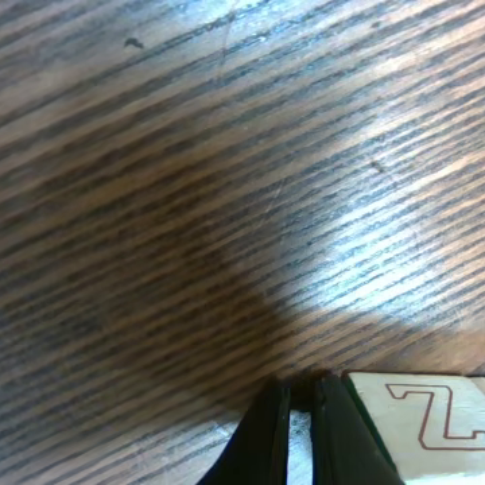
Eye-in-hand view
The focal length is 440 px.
Operator: Is the pale block at x=450, y=438 within a radius of 0.051 m around the gripper fingertips? Format: JSON
Robot: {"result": true}
